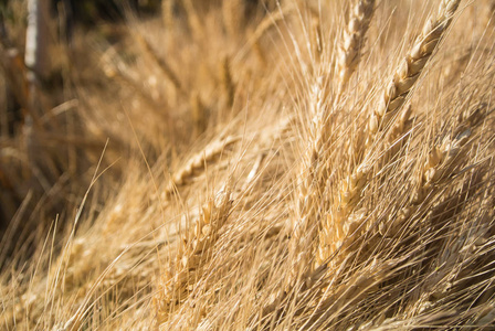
The wheat ear at 308,189 has a depth from the camera of 10 inches.
Judging from the image, the wheat ear at 308,189 is about 4 inches long.
